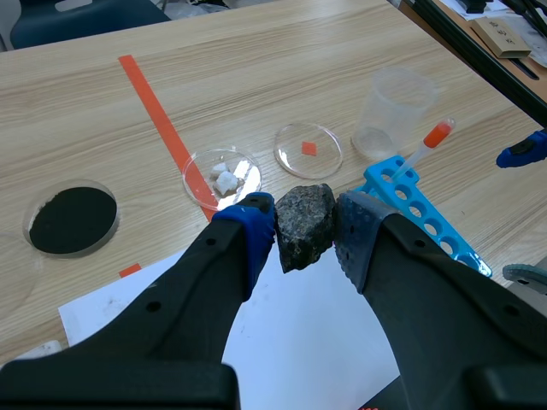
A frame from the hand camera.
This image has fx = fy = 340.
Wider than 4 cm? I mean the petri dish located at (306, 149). yes
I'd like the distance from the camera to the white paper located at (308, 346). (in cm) 31.6 cm
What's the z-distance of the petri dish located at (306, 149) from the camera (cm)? 44.5 cm
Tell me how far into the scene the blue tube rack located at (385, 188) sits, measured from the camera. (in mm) 335 mm
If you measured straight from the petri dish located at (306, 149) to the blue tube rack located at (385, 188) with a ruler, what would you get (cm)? 14.2 cm
